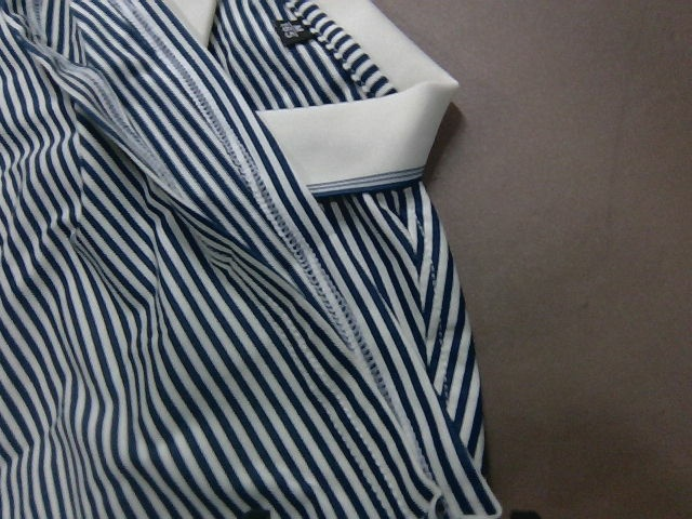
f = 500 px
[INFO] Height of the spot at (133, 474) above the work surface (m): 0.017
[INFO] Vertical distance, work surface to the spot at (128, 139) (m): 0.018
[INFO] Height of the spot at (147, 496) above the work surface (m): 0.015
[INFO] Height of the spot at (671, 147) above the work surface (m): 0.000
